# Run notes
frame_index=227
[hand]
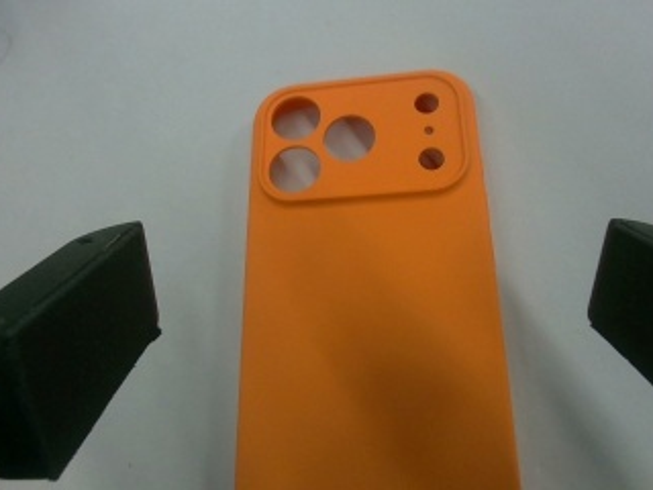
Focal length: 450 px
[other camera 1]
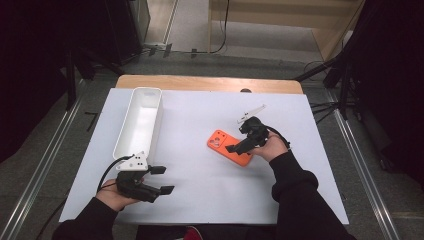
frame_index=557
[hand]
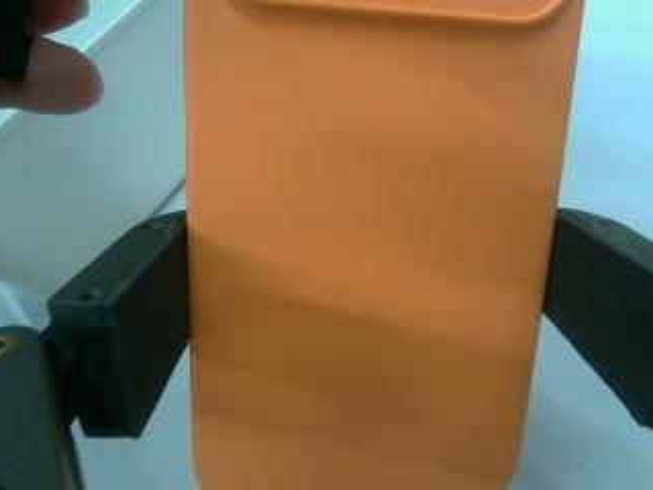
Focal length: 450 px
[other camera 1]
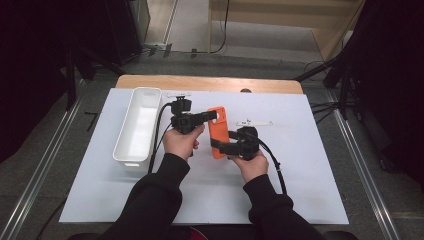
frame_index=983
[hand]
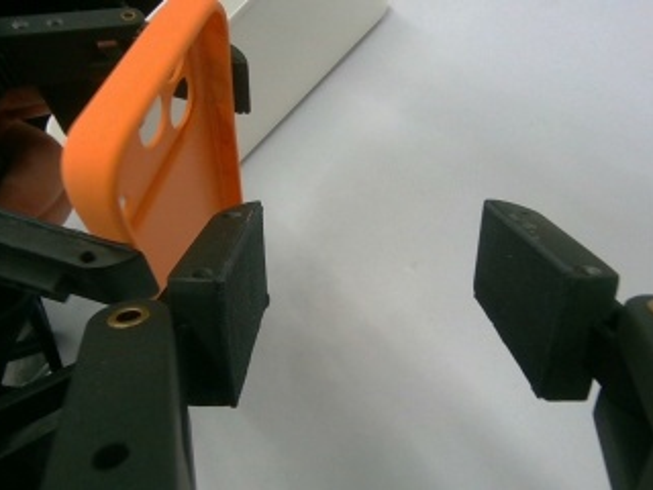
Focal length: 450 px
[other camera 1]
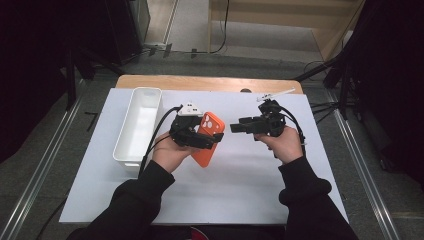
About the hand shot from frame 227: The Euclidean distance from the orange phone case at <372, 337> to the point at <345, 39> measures 11.7 cm.
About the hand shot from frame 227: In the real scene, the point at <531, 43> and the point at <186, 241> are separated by 14.2 cm, point to point.
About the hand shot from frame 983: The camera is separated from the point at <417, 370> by 23.3 cm.
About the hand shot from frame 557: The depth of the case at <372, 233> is 8.2 cm.
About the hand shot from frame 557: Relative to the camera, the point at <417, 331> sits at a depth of 8.3 cm.
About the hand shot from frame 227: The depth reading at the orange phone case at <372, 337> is 12.4 cm.
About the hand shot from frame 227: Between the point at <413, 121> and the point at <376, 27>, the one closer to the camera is the point at <413, 121>.
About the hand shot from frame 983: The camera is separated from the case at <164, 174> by 14.5 cm.
